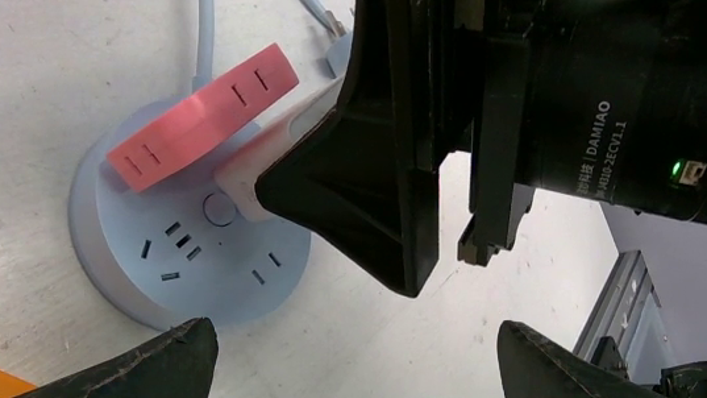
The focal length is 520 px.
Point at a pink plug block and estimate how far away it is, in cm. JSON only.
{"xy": [203, 120], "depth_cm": 17.1}
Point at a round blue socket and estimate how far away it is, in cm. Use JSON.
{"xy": [170, 252], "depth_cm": 21.0}
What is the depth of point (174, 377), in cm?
12.1
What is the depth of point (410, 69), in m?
0.109
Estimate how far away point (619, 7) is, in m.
0.125
